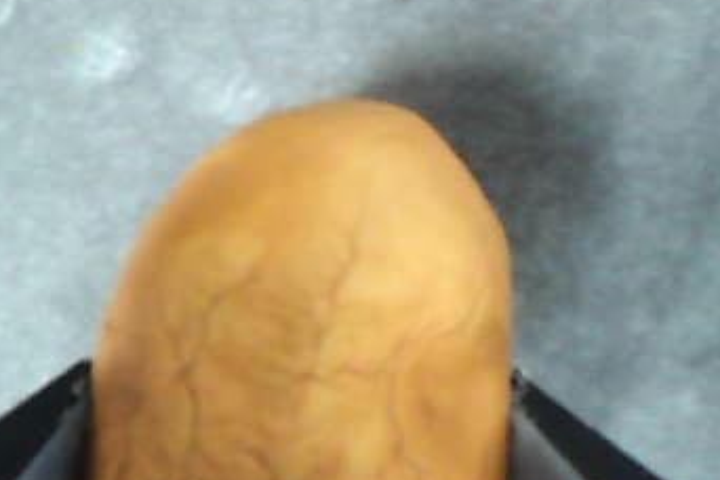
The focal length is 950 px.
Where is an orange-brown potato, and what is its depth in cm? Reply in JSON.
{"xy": [302, 363], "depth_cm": 9.6}
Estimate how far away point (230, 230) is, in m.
0.103
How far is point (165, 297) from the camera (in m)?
0.103
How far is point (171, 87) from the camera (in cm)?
16.4
